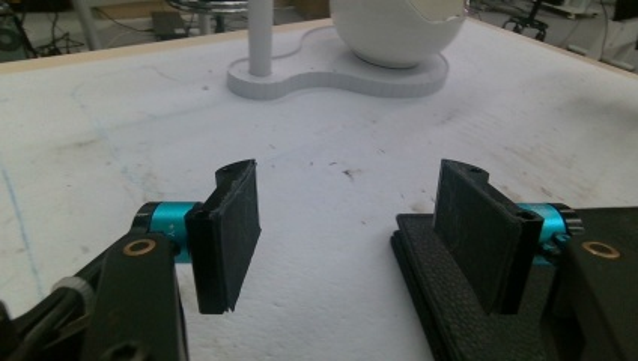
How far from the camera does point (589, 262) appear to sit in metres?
0.064

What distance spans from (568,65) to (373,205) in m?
0.445

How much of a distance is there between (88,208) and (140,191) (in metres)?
0.027

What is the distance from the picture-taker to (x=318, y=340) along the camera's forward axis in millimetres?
141

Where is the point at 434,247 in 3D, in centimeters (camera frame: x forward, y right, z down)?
(17.2, 6.0, 3.5)

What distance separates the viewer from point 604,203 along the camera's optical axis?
0.768 feet

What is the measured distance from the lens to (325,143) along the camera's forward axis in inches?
9.79

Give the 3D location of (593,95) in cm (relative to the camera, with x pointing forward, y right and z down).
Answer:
(38.8, 32.8, -10.2)

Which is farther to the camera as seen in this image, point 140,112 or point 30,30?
point 30,30

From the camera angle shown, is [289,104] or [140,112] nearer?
[140,112]

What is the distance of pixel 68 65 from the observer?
11.48 inches

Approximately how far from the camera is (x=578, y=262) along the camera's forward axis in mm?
64

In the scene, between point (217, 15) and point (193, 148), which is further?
point (217, 15)

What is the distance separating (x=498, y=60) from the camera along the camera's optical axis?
0.438 metres

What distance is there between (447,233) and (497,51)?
46.3cm

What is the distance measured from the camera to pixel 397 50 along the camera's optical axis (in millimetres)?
303

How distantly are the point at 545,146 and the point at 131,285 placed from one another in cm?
32.6
